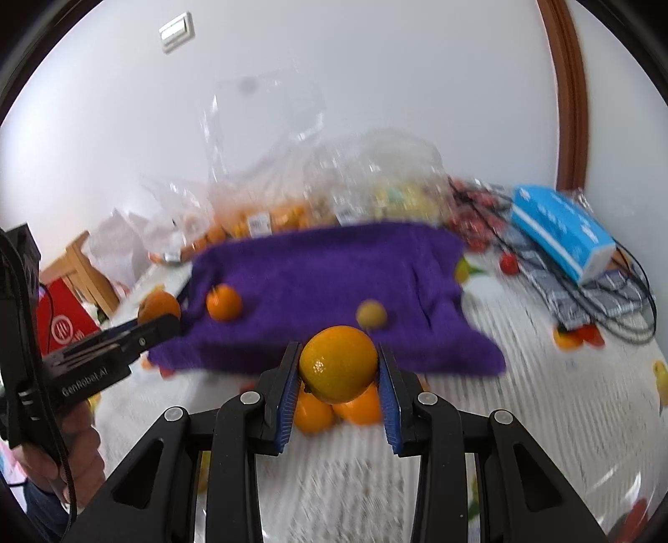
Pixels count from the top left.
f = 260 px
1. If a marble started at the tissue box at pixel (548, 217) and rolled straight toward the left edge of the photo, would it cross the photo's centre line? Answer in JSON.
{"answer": "yes"}
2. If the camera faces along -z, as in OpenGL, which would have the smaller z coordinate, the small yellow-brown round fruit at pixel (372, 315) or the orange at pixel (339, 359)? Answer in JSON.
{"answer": "the small yellow-brown round fruit"}
